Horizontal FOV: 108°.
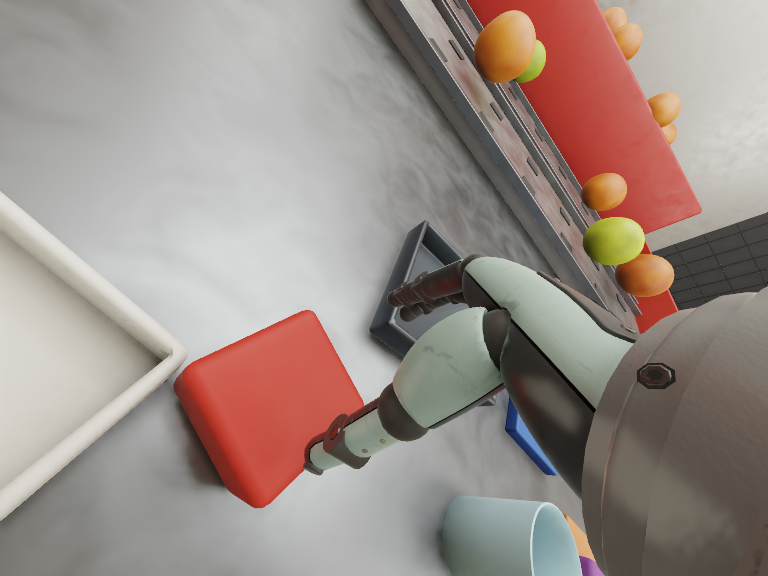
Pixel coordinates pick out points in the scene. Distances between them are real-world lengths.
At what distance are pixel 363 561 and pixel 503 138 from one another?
78.8cm

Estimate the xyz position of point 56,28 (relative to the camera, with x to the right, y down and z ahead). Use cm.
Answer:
(-20.5, -16.3, 17.4)

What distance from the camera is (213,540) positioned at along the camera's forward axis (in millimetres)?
137

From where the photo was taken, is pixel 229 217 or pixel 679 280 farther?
pixel 679 280

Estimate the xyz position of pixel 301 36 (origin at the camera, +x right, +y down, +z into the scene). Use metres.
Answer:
(-0.102, -0.310, 0.343)

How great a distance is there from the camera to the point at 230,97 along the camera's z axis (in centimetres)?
24.1

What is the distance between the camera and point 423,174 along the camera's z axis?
417 millimetres

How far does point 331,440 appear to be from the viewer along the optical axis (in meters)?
0.100

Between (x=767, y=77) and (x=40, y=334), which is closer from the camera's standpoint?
(x=40, y=334)

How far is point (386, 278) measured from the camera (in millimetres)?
284

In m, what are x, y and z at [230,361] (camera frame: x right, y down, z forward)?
(-0.069, 0.033, 0.125)

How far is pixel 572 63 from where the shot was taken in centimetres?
94.3

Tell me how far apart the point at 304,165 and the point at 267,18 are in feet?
0.650

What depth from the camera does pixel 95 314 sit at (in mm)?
136

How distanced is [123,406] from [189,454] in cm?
5.1

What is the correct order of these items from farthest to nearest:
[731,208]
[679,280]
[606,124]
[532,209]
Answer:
[679,280]
[731,208]
[606,124]
[532,209]

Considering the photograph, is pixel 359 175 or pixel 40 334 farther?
pixel 359 175

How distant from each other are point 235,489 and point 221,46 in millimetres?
348

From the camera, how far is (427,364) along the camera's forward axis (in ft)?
0.257

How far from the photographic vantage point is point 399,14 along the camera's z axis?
1.589 feet

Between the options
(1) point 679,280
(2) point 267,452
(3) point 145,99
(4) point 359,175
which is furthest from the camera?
(1) point 679,280

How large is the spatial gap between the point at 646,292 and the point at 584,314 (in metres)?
0.955

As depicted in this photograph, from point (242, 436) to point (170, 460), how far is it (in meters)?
0.054
